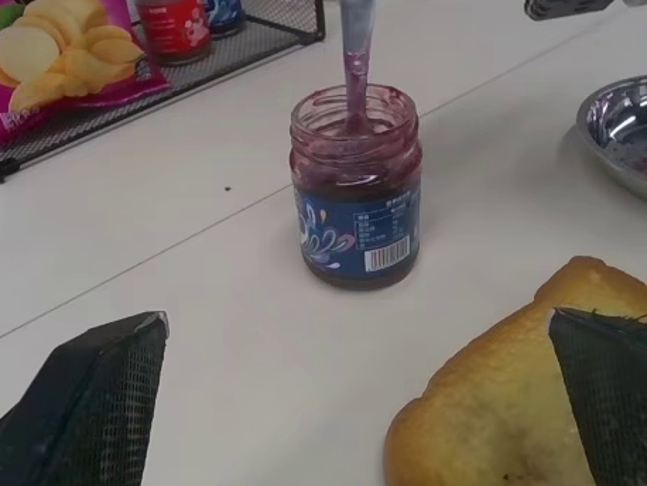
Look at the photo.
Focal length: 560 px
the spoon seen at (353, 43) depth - 23cm
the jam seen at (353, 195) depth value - 23cm
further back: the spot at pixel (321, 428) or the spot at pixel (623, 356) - the spot at pixel (321, 428)
